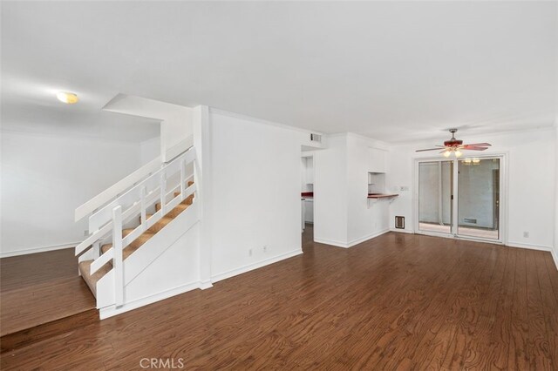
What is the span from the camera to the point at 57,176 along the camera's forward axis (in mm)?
5656

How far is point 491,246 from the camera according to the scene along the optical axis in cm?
588

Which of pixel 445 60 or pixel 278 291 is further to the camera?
pixel 278 291

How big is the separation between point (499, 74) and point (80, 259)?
5.78 m

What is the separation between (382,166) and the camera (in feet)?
24.2

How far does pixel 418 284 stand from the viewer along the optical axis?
151 inches

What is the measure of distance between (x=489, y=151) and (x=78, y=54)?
24.7ft

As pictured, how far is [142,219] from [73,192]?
148 inches

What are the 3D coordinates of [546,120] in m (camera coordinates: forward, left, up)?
(4.70, -4.71, 1.14)

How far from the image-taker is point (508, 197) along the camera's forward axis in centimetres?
589

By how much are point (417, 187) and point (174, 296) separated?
651 cm

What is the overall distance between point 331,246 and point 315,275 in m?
1.90

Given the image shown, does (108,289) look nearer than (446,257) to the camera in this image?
Yes

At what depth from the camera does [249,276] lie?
4160 mm

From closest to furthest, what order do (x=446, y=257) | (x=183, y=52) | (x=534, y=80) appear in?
1. (x=183, y=52)
2. (x=534, y=80)
3. (x=446, y=257)

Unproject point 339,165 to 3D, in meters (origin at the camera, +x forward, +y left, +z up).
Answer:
(5.92, -1.34, 0.45)

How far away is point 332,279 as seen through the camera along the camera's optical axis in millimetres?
4055

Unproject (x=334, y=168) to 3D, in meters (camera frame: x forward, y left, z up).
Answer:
(6.01, -1.25, 0.38)

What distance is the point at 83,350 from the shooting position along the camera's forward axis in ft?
7.88

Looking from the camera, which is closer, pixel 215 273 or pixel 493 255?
pixel 215 273

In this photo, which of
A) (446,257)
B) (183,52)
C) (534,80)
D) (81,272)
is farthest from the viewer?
(446,257)

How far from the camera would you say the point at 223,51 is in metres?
2.20

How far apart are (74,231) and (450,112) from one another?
7647 mm
